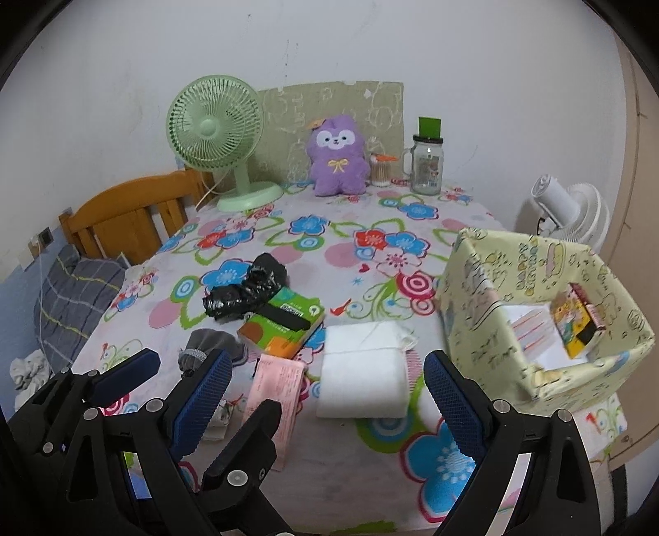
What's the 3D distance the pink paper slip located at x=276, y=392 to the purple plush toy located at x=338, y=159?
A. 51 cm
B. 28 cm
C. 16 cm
A
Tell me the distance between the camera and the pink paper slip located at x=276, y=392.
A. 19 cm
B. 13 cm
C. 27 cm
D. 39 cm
A
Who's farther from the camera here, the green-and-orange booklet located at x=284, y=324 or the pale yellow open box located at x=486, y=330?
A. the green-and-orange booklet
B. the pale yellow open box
A
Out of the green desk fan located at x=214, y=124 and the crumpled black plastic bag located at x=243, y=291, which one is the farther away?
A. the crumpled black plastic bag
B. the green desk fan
B
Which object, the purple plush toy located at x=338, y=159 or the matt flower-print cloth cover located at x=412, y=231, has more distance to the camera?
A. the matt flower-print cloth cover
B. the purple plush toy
B
